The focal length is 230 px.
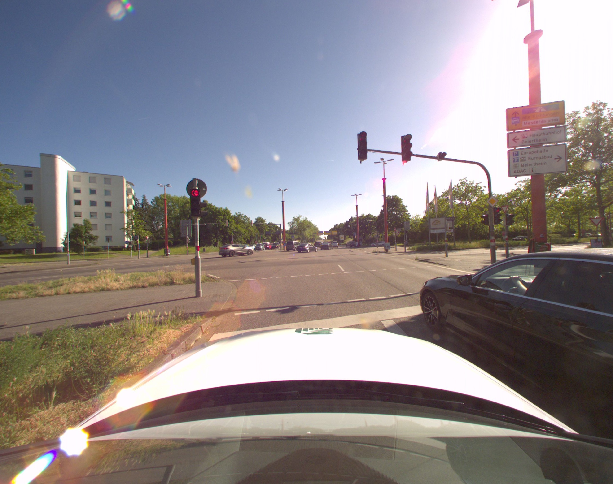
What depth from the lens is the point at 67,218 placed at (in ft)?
168

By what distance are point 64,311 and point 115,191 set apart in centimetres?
6705

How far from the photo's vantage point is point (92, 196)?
54122 mm

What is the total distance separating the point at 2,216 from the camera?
3321 cm

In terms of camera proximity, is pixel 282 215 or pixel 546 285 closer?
pixel 546 285

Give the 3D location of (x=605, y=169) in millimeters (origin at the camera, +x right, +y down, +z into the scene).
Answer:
(25843, -6149, 20132)

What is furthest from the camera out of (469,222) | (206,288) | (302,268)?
(469,222)

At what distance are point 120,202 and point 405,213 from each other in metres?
75.9

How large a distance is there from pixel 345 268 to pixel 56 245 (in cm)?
6513

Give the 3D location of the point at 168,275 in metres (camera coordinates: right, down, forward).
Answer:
(-5.90, 1.43, 9.51)

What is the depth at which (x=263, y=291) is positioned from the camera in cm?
743

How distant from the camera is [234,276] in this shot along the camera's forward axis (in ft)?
35.8

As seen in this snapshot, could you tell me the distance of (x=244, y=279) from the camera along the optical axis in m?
10.1

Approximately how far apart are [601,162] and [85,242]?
72.2m

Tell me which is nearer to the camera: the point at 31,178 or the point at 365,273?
the point at 365,273

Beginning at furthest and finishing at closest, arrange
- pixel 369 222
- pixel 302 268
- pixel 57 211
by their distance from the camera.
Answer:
pixel 369 222 > pixel 57 211 > pixel 302 268

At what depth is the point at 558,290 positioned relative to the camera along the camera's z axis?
7.33 feet

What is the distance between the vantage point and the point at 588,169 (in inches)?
957

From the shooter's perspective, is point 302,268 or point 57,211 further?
point 57,211

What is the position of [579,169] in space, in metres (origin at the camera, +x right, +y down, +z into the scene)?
(25.58, -6.72, 21.81)

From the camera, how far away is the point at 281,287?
314 inches

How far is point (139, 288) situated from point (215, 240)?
197ft

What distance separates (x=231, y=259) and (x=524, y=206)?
165 feet
